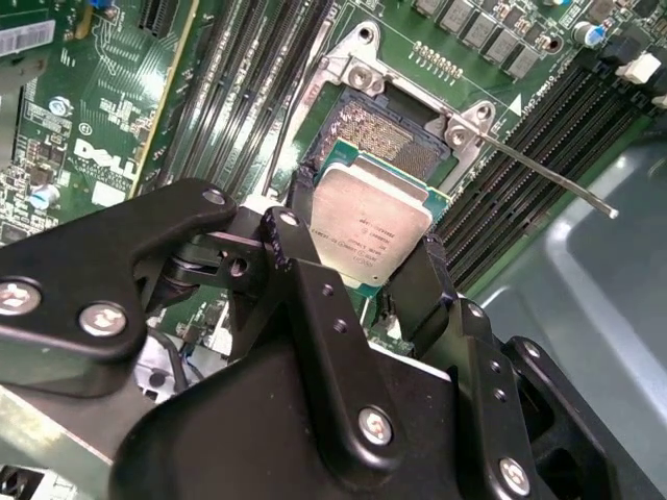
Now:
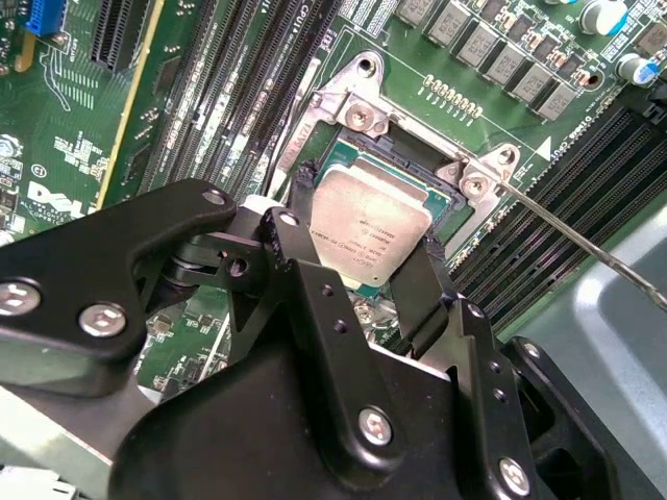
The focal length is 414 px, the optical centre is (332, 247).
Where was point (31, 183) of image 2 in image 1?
[78, 141]
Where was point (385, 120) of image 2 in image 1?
[381, 79]
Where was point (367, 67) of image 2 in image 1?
[366, 35]
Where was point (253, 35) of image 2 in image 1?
[272, 8]
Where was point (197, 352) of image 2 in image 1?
[216, 299]
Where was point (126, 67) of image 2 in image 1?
[165, 36]
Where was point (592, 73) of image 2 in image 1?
[552, 38]
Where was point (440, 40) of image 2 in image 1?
[426, 10]
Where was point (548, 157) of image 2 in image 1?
[519, 113]
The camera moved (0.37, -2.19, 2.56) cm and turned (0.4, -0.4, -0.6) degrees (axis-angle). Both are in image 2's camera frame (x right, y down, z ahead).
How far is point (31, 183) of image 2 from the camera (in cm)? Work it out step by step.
Same point in image 1: (78, 141)
Lens distortion: small
With the camera's turn undone = (78, 141) rotated by (-0.4, 0.4, 0.6) degrees = (84, 142)
Disparity in x = 84 − 31 = 53 px
Pixels from centre = 84 − 332 = -248 px
Depth = (focal length × move right − pixels from centre × move ahead) ÷ disparity = (414 × 0.37 − (-248) × 2.56) ÷ 53 = (153.18 − (-634.88)) ÷ 53 = 788.06 ÷ 53 = 14.9 cm
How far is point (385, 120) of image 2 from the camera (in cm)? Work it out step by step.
Same point in image 1: (381, 79)
Lens distortion: small
With the camera's turn undone = (381, 79) rotated by (-0.4, 0.4, 0.6) degrees = (386, 83)
Disparity in y = 83 − 120 = -37 px
Pixels from centre = 83 − 247 = -164 px
Depth = (focal length × move down − pixels from centre × move ahead) ÷ disparity = (414 × (-2.19) − (-164) × 2.56) ÷ (-37) = (-906.66 − (-419.84)) ÷ (-37) = -486.82 ÷ (-37) = 13.2 cm
